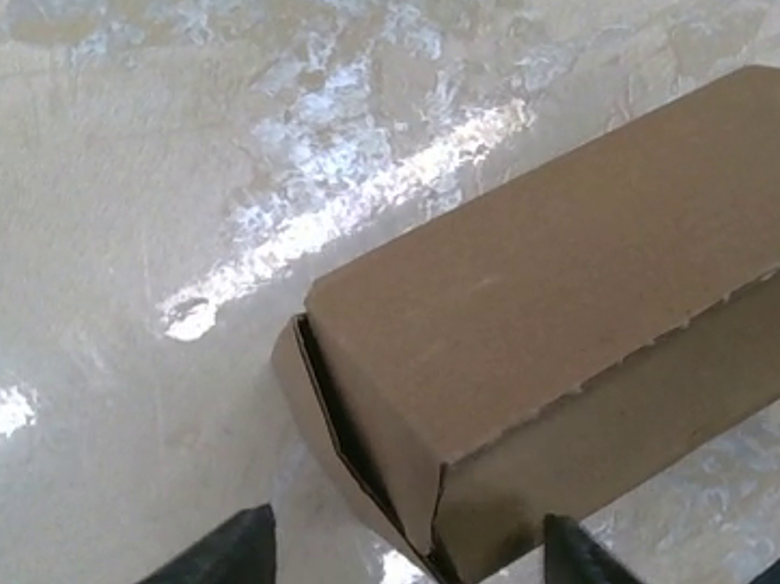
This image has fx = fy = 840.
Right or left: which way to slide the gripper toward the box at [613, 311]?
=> right
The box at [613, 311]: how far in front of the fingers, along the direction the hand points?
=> 1.1cm
